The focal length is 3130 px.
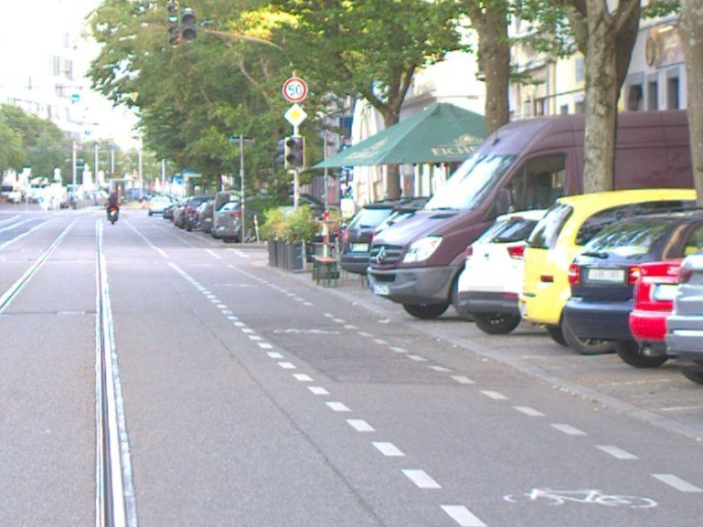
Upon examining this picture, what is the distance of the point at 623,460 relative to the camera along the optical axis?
749 inches

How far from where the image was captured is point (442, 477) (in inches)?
690

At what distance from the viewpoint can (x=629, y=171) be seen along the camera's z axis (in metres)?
37.9

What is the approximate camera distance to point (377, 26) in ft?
193

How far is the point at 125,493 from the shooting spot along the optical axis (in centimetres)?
1635

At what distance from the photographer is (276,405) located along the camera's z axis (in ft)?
76.5

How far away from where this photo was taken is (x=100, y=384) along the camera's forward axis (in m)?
25.4

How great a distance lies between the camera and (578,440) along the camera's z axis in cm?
2061
